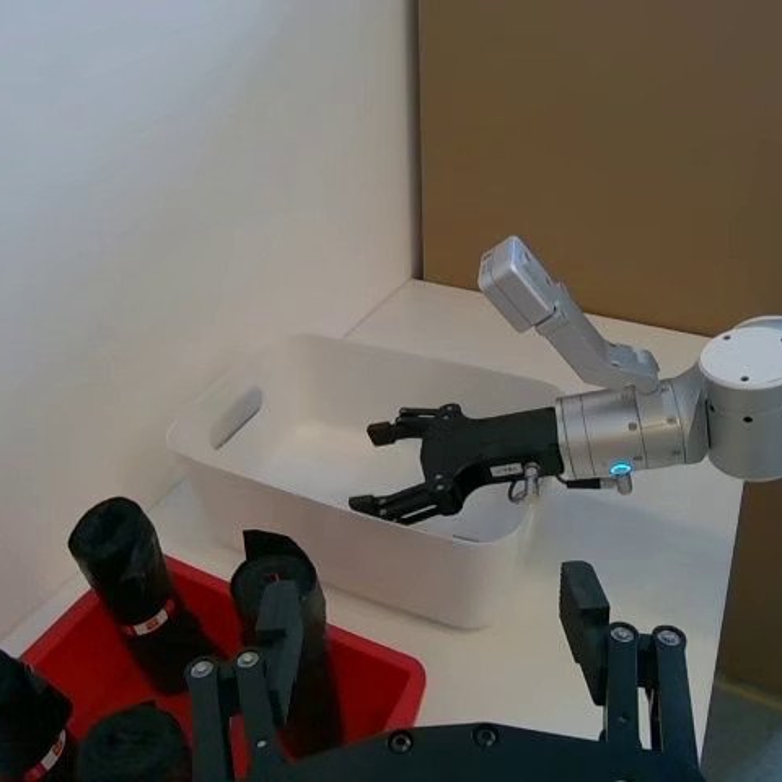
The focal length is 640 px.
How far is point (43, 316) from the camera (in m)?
0.47
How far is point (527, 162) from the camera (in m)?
0.82
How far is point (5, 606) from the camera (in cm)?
49.9
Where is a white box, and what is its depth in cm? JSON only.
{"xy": [276, 447], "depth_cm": 66.1}
